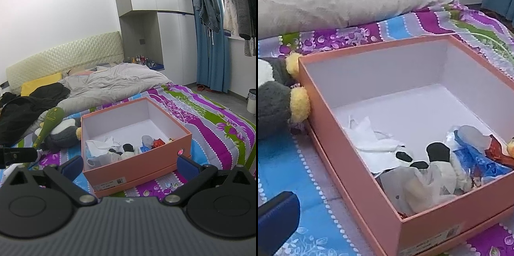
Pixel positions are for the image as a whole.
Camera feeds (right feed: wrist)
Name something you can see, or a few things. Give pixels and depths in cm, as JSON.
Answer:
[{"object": "open pink box", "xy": [358, 158], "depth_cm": 38.0}, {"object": "black-and-white plush", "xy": [437, 156], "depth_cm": 48.8}]

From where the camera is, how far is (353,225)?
0.446m

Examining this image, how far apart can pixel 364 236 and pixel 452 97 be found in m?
0.365

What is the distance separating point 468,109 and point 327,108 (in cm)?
32.2

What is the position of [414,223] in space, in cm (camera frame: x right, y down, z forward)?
(2.7, 9.4, 33.2)

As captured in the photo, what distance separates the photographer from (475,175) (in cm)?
48.9

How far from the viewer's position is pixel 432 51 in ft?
2.171

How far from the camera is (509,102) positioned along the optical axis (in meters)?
0.560

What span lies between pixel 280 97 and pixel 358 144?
14.6 centimetres

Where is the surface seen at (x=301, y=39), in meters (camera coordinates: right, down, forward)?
(-0.199, -0.203, 0.771)

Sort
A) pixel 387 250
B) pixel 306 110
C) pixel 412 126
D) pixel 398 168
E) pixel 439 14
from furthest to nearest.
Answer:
pixel 439 14, pixel 412 126, pixel 306 110, pixel 398 168, pixel 387 250

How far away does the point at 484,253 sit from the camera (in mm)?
422

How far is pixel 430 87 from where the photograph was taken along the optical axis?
0.707m

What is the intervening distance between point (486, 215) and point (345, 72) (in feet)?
1.105

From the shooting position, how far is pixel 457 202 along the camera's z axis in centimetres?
35.0

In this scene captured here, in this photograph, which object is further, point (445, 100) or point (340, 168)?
point (445, 100)

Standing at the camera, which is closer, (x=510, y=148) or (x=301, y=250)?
(x=301, y=250)

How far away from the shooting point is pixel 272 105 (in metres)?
0.481
